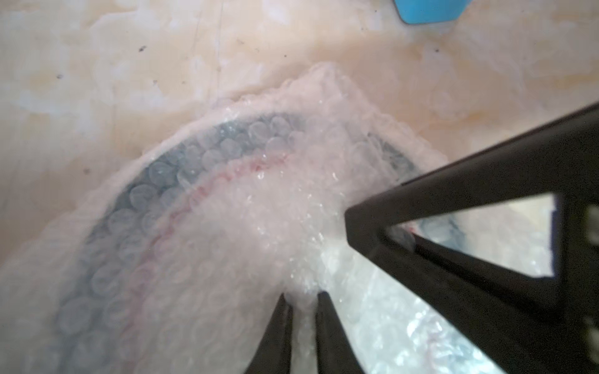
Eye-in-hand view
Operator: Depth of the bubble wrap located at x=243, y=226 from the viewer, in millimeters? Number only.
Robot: 99
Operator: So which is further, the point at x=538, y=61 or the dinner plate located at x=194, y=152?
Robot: point at x=538, y=61
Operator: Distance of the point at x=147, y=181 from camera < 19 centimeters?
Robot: Yep
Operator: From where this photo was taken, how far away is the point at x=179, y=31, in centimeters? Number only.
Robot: 11.1
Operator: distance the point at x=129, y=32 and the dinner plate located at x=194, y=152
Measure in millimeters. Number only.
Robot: 70
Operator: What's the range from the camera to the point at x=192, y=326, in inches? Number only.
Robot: 3.5
